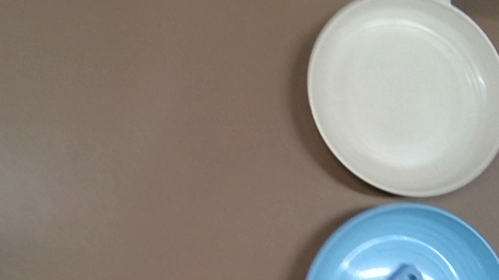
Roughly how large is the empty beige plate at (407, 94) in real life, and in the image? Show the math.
Physical span ≈ 20.2 cm
Edge pixels: (349, 4), (468, 182)
Span in the image = √((468 − 349)² + (182 − 4)²) = 214 px
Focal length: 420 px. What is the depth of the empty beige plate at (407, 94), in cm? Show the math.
Depth = focal length × physical span / span in the image = 420 × 20.2 / 214 = 39.6 cm
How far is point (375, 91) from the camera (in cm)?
40.3
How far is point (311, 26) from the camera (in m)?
0.408
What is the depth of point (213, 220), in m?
0.377
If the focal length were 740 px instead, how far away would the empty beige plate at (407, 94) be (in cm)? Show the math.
Depth = focal length × physical span / span in the image = 740 × 20.2 / 214 = 69.9 cm
